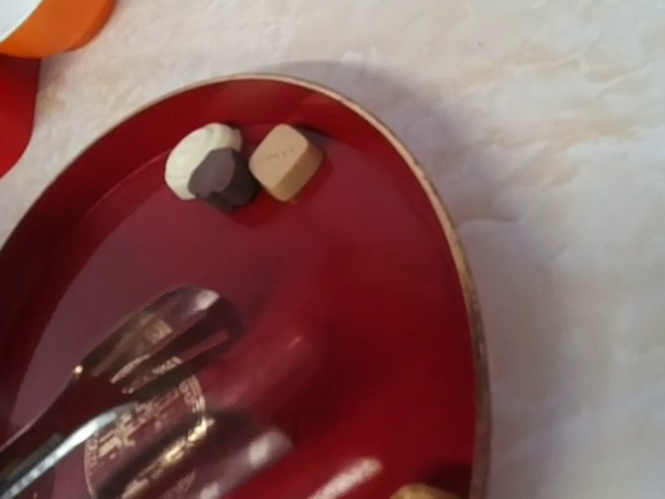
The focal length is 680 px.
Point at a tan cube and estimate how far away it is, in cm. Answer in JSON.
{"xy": [287, 159], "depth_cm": 25.6}
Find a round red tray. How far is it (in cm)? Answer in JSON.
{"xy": [349, 271], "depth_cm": 23.0}
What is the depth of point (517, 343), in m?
0.19
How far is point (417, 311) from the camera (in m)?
0.21
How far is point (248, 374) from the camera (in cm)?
23.7
